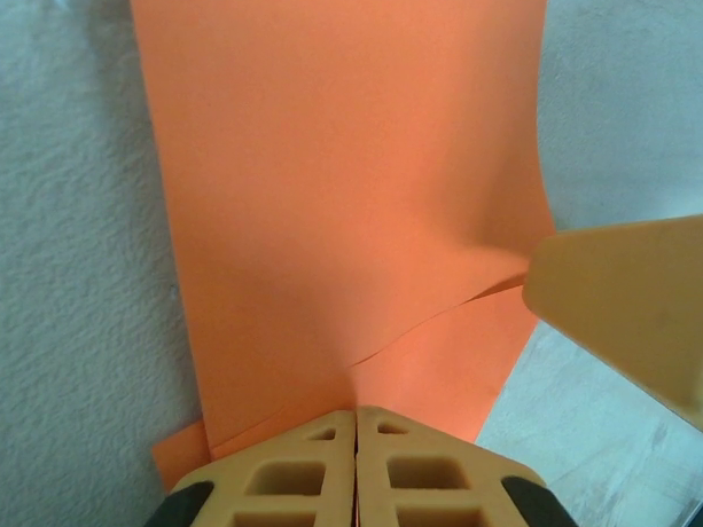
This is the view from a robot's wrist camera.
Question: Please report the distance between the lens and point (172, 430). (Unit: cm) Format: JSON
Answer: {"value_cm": 7.1}

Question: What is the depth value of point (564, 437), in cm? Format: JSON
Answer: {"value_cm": 16.8}

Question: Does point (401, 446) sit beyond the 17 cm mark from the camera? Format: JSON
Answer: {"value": false}

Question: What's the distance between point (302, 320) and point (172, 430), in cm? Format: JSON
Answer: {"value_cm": 2.8}

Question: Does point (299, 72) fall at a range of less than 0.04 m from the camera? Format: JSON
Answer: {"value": false}

